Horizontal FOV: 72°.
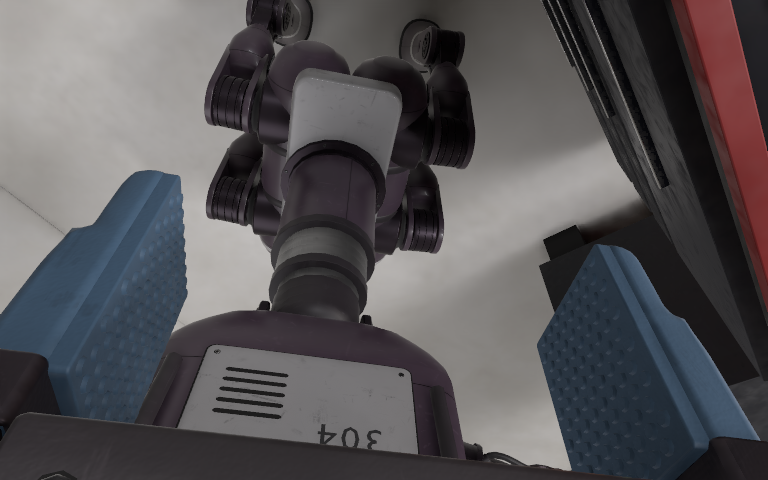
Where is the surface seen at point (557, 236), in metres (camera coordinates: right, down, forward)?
(0.593, -0.012, 1.807)

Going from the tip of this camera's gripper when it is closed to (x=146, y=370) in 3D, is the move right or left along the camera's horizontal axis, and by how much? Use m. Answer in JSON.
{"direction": "left", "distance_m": 0.049}

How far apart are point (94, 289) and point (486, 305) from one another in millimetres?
2023

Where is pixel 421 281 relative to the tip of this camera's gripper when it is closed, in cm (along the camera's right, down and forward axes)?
(14.0, 14.7, 183.4)

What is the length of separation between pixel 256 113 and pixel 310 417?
2.128 ft

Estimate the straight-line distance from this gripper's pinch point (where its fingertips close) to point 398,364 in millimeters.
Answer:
426

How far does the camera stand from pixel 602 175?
5.496 feet

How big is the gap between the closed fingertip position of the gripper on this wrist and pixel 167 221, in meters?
0.051

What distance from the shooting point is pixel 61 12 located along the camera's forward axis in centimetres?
137.2

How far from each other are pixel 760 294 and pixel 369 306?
1480mm

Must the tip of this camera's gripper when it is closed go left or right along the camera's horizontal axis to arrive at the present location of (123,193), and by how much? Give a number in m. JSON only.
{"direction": "left", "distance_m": 0.051}

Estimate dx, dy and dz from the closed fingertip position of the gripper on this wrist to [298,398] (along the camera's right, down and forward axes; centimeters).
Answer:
(-7.6, 13.4, 34.1)

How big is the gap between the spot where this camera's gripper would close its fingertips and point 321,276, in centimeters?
58.8

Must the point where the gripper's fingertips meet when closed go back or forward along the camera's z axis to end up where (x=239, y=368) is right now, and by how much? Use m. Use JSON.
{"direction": "forward", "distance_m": 0.358}

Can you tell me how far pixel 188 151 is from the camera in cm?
162.7

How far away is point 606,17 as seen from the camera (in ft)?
2.087

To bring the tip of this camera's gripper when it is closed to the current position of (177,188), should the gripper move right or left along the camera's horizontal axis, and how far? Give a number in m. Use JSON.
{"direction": "left", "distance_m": 0.043}

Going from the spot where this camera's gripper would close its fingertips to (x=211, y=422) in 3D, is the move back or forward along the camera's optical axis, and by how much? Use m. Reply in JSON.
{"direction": "forward", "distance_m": 0.302}

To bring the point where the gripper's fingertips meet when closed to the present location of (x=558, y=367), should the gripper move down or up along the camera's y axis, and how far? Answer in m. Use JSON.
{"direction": "down", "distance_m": 0.025}

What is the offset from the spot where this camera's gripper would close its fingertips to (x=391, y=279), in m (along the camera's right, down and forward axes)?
(0.028, 0.139, 1.829)
